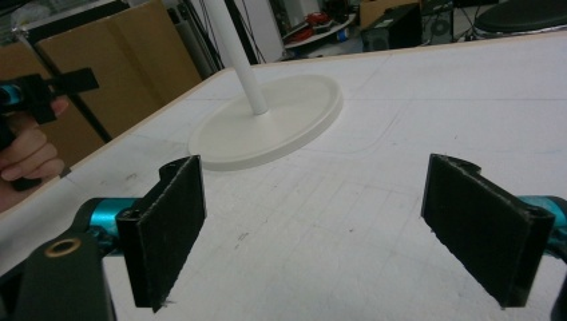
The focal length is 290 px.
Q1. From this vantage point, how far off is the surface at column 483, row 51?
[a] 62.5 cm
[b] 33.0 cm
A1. b

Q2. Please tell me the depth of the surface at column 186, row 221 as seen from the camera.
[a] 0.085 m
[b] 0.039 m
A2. a

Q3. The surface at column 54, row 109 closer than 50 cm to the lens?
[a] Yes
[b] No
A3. a

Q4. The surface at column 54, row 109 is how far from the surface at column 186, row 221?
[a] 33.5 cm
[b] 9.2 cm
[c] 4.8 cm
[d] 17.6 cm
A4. a

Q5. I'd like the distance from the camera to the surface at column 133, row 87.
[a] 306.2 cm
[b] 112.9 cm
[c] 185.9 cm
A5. c

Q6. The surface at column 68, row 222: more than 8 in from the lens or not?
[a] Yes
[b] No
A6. a

